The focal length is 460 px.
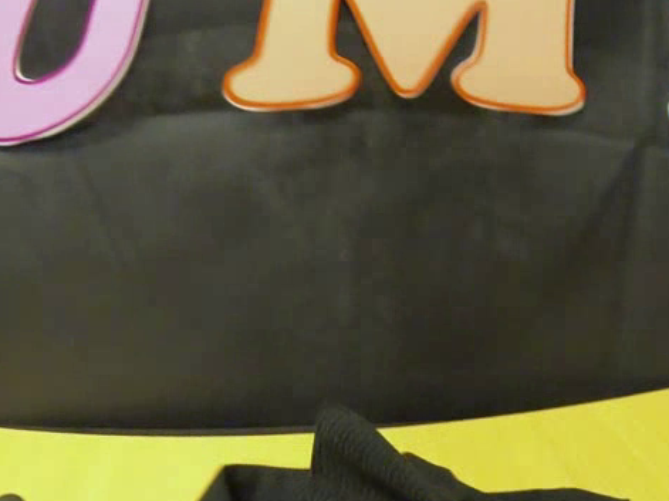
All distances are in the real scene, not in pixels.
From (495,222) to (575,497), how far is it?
0.277m

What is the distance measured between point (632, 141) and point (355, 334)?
0.346 m

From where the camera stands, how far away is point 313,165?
15.08 inches

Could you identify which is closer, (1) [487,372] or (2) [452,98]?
(2) [452,98]

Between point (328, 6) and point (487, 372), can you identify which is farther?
point (487, 372)

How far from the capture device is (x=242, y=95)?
369 millimetres

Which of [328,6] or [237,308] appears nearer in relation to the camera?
[328,6]

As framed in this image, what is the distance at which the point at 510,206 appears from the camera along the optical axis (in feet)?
1.234

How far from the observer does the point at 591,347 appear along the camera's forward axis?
1.336 ft

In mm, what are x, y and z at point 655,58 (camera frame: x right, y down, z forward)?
(298, -243, 334)

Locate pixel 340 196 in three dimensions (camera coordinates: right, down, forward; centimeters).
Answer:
(0.4, -5.3, 38.8)

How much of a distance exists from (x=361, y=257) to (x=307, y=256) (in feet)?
0.158

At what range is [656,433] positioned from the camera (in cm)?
34.3

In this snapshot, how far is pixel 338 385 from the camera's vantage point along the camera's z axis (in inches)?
17.03

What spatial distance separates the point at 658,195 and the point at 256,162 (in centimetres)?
38.7

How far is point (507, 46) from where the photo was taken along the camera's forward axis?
342 millimetres

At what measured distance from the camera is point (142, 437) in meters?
0.391

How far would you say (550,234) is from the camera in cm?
37.8

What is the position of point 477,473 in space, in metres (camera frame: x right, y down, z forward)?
(0.116, 0.217, 0.327)

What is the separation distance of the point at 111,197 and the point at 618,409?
1.922 ft

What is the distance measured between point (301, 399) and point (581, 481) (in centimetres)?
28.8
